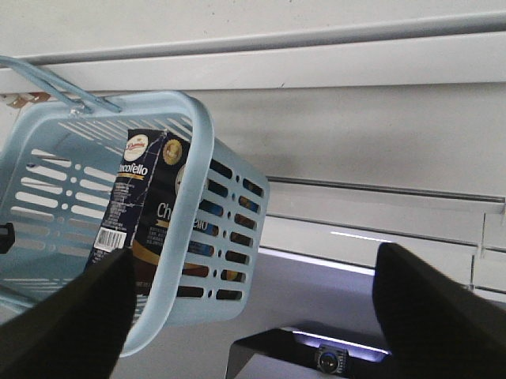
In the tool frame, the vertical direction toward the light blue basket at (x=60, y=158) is down.
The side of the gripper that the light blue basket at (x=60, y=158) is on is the left.
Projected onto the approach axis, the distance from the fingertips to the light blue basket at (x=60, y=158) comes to 0.325 m.
